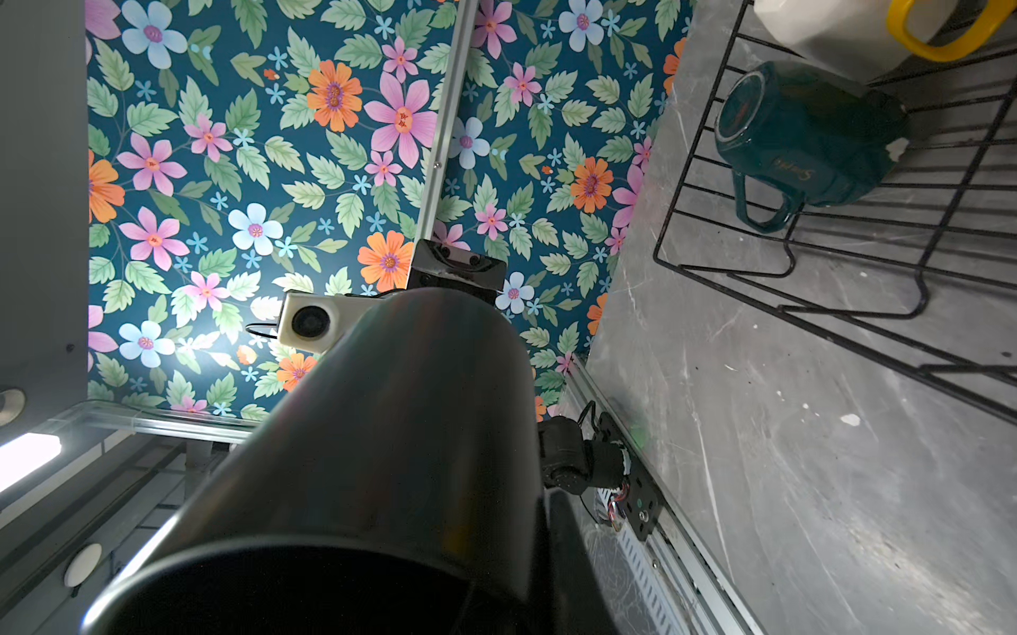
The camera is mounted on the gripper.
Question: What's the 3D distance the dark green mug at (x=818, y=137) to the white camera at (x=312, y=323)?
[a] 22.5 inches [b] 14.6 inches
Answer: b

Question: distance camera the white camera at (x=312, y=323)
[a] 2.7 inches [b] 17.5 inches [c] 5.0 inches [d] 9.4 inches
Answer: d

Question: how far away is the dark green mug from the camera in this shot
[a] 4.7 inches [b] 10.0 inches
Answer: b

